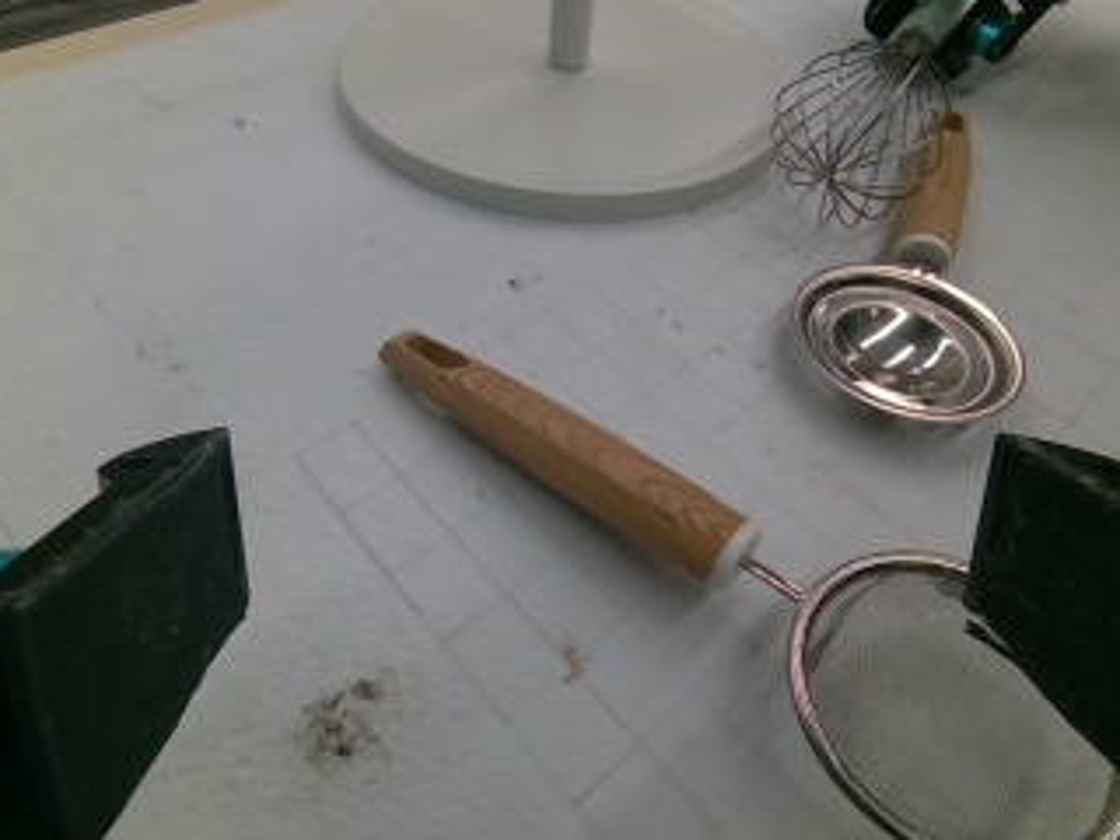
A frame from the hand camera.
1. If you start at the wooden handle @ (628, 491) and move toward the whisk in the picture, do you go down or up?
Up.
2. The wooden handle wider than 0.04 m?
Nope.
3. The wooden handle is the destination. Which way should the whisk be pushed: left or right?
Left.
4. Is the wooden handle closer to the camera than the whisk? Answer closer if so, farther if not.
Closer.
